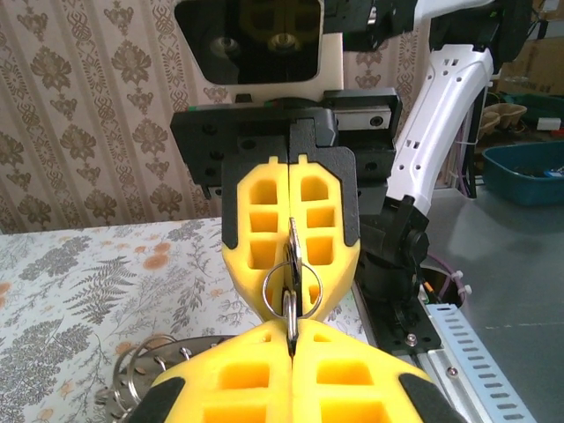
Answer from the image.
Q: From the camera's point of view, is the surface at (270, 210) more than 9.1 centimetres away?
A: Yes
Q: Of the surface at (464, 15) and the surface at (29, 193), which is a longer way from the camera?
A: surface at (29, 193)
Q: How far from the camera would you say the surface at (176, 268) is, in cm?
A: 55.6
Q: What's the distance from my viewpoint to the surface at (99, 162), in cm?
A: 68.1
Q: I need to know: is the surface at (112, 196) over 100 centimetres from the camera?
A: No
